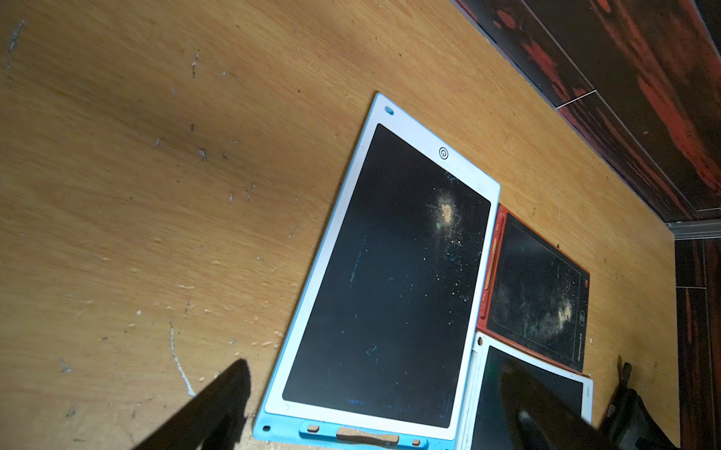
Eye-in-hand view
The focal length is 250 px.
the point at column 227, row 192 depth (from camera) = 183 mm
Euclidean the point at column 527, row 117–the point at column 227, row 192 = 413 mm
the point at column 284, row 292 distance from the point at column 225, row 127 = 123 mm
